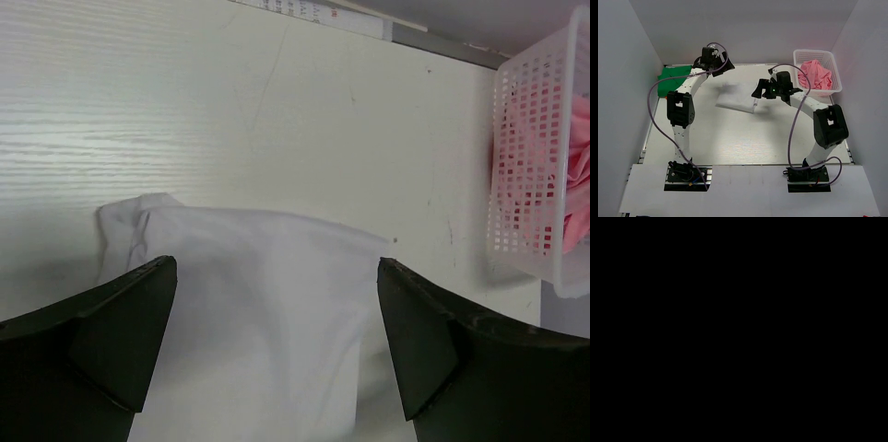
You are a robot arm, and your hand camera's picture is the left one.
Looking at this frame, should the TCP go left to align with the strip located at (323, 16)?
Nope.
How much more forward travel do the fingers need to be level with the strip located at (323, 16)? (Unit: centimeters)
~28.4 centimeters.
